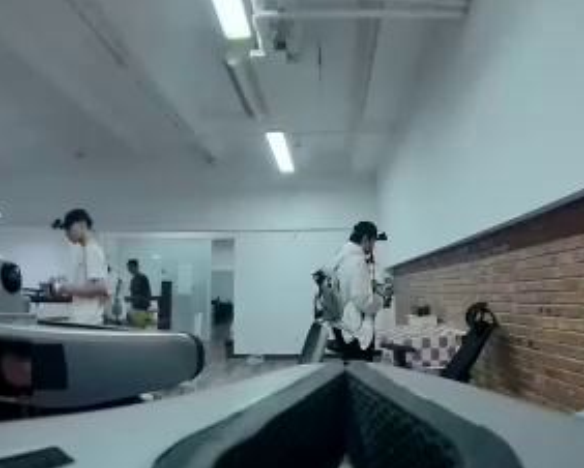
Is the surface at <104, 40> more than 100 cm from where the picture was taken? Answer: yep
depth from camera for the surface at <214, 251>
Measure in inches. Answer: About 216.3 in.
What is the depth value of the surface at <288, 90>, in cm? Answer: I'd estimate 258.1 cm.
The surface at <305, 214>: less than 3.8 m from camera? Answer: nope
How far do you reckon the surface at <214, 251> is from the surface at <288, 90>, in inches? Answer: They're about 139.9 in apart.
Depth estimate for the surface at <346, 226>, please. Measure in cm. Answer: I'd estimate 508.3 cm.
